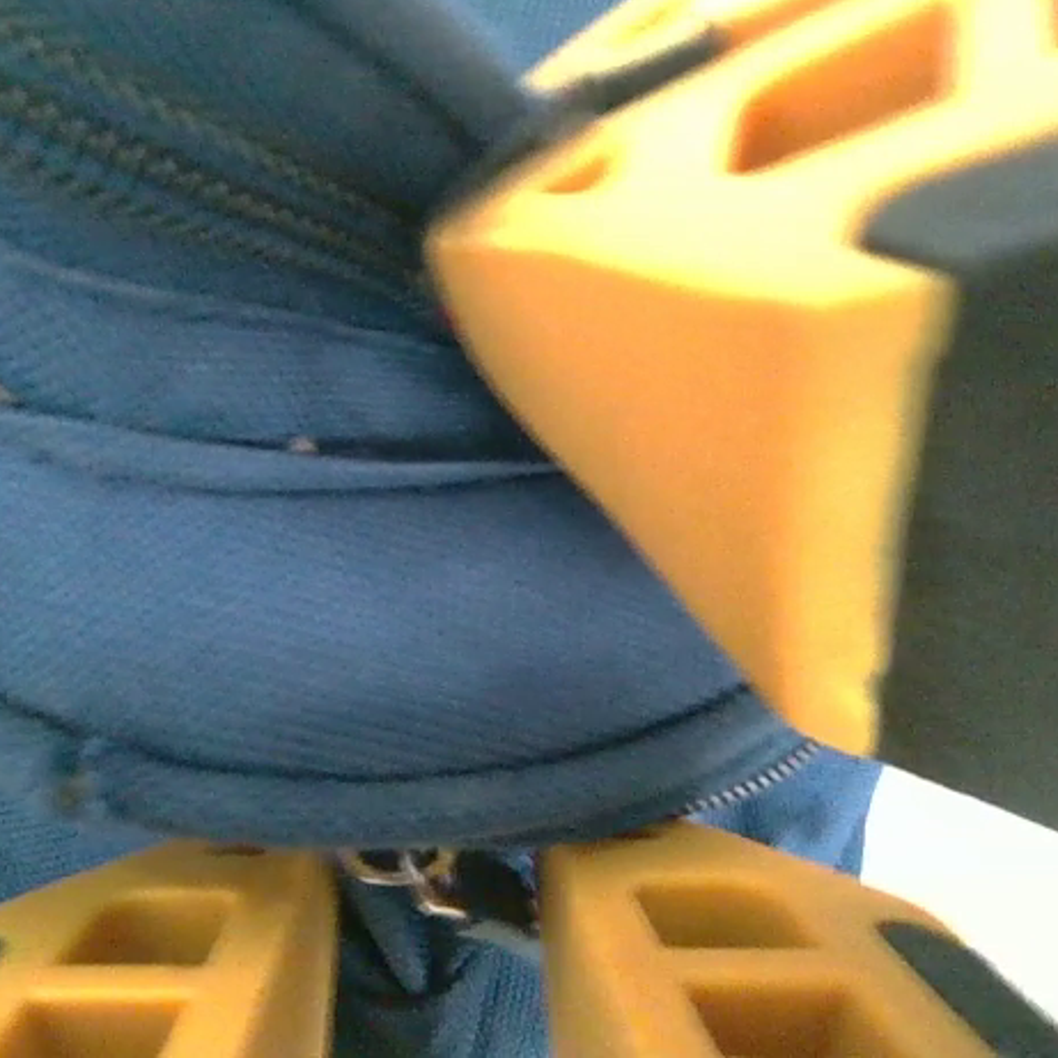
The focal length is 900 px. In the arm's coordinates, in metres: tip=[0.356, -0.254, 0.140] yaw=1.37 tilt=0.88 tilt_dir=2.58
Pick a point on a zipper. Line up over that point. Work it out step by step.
Zipper: pixel (349, 237)
Spot straight below the gripper: (427, 827)
Offset right in the image ~ -0.025 m
Offset up in the image ~ 0.038 m
Image right, in the arm's axes = (cos(yaw), sin(yaw)) = (cos(1.37), sin(1.37)) = (0.199, 0.980)
Image up, in the arm's axes = (-sin(yaw), cos(yaw)) = (-0.980, 0.199)
Move = offset right * image right + offset up * image up = -0.025 * (0.199, 0.980) + 0.038 * (-0.980, 0.199) = (-0.042, -0.017) m
Goal = tip + move = (0.356, -0.254) + (-0.042, -0.017) = (0.314, -0.271) m
Length of the move = sqrt((-0.042)**2 + (-0.017)**2) = 0.045 m
Already lined up (within 0.02 m)? 0.045 >= 0.02, so no
